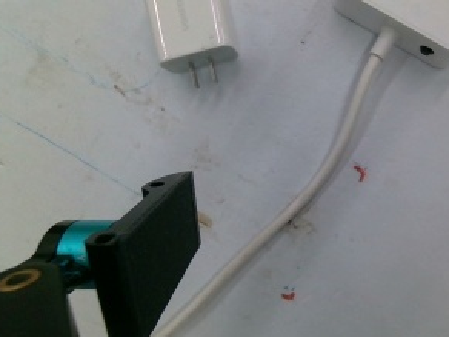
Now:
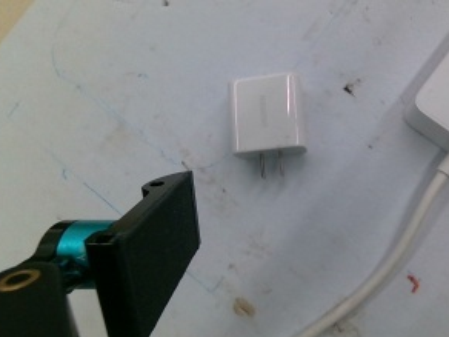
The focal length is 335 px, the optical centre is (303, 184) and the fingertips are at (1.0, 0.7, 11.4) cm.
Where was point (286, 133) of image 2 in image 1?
[209, 33]
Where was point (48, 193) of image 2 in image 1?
out of view
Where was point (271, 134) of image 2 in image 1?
[194, 36]
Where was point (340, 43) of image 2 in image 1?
out of view
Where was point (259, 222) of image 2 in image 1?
[202, 135]
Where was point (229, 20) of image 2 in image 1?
out of view
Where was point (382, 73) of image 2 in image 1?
out of view
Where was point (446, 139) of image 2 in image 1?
[377, 20]
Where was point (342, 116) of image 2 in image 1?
[270, 14]
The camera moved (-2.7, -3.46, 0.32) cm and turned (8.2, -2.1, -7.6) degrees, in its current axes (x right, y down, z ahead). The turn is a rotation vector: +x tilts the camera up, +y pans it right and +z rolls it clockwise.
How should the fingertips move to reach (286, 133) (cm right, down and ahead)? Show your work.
Match in image 1: (209, 33)
Lens distortion: small
Without the rotation = (209, 33) rotated by (-8.2, 2.1, 7.6) degrees = (243, 79)
Shift in y = 79 − 133 = -54 px
Pixels from centre = 79 − 184 = -105 px
Depth = (focal length × move down − pixels from centre × move ahead) / shift = (335 × (-3.46) − (-105) × 0.32) / (-54) = (-1159.1 − (-33.6)) / (-54) = -1125.5 / (-54) = 20.8 cm
Right of the camera = (x − centre x) × depth / focal length = (286 − 303) × 20.8 / 335 = -1.1 cm
Down from the camera = (y − centre y) × depth / focal length = (133 − 184) × 20.8 / 335 = -3.2 cm
Offset = (right, down, depth) − fingertips = (-1.1, -3.2, 20.8) − (1.0, 0.7, 11.4) = (-2.1, -3.9, 9.4) cm
Between the fingers? no
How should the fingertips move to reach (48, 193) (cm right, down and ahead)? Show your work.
Match in image 1: out of view, so can't triangulate
Depth ≈ 24.7 cm
Right of the camera ≈ -19.0 cm
Down from the camera ≈ 0.6 cm
Offset = (right, down, depth) − fingertips = (-19.0, 0.6, 24.7) − (1.0, 0.7, 11.4) = (-20.0, -0.1, 13.3) cm
Between the fingers? no
